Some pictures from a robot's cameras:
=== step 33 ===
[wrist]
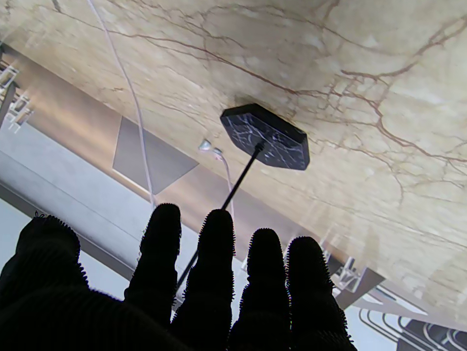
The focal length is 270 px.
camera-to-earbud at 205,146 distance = 0.403 m
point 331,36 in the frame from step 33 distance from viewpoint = 0.144 m
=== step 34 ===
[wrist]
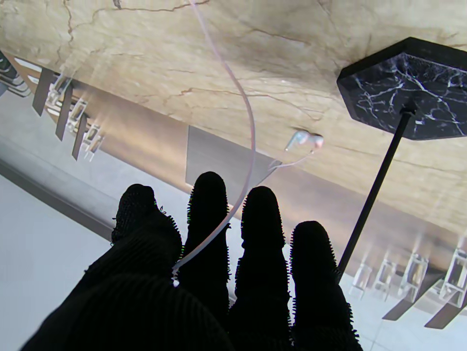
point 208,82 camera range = 0.326 m
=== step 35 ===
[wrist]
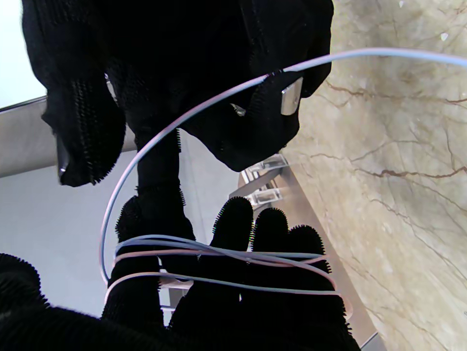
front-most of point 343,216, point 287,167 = point 343,216
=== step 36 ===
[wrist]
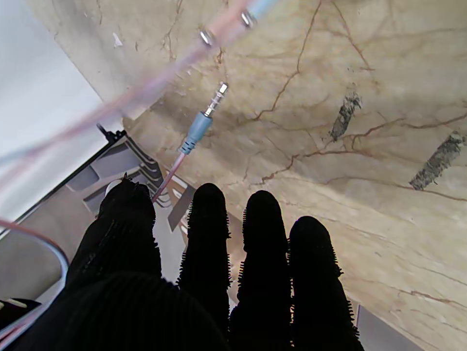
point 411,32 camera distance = 0.121 m
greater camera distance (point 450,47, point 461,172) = point 461,172
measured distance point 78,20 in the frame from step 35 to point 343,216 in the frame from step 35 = 0.409 m
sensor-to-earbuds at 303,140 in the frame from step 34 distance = 0.364 m
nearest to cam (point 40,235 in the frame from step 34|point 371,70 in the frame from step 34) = point 371,70 in the frame from step 34
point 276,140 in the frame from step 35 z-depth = 0.119 m
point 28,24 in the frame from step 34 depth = 0.397 m
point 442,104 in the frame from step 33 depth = 0.147 m
